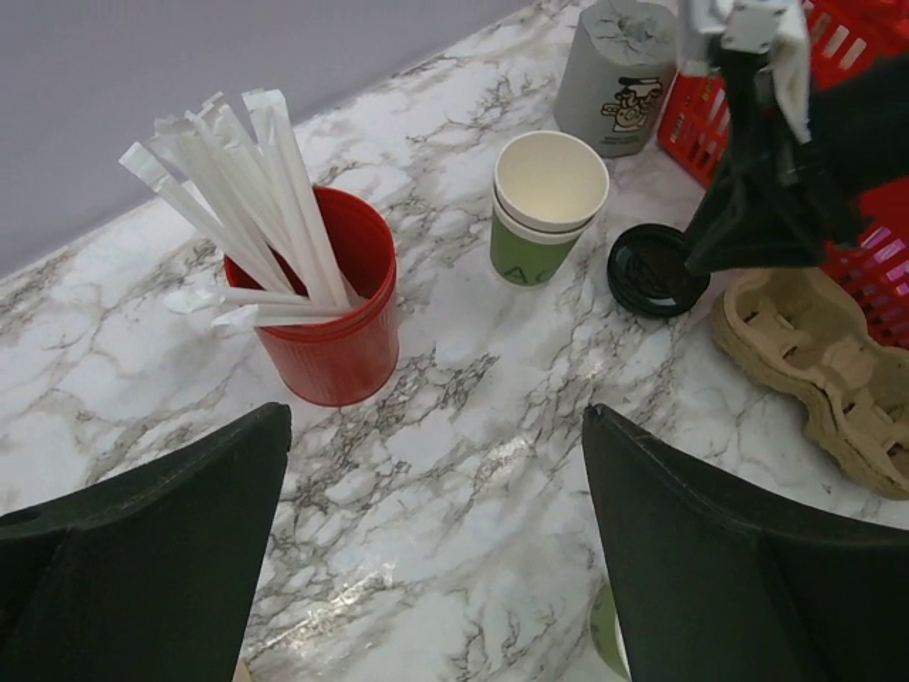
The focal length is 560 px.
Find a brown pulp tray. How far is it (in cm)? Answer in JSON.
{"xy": [817, 355], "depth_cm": 44.9}
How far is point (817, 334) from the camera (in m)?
0.482
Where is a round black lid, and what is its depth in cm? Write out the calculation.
Position in the image: (656, 270)
Endpoints: (625, 230), (679, 314)
Apparent span = √((679 - 625)² + (314 - 230)²) = 100 px
True span ≈ 9.3 cm
Distance = focal length · true span / apparent span = 560 · 9.3 / 100 = 52.1 cm
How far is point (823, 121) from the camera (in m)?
0.267
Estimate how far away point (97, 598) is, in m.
0.071
